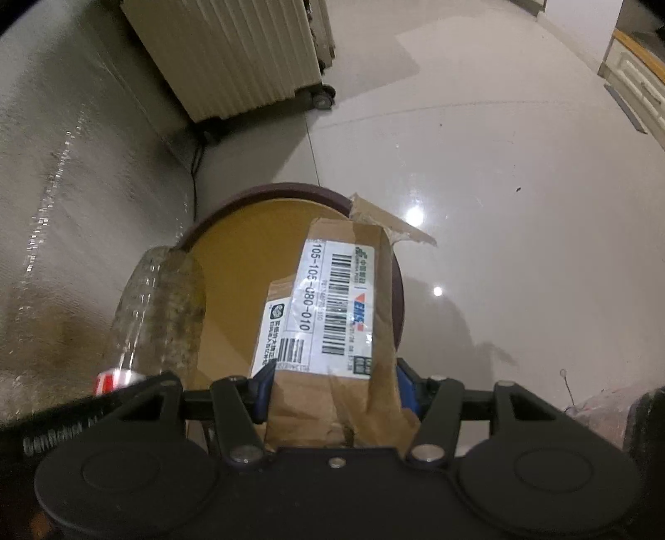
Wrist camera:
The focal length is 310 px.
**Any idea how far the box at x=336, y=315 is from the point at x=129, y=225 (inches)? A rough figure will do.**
I'd say 17 in.

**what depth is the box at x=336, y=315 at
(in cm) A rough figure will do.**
Approximately 13 cm.

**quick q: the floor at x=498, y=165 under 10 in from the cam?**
No

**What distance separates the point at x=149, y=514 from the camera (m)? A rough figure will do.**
Its depth is about 0.03 m.

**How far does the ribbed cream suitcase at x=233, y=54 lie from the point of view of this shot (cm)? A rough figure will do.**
Maybe 49 cm.

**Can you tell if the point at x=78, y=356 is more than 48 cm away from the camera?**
No

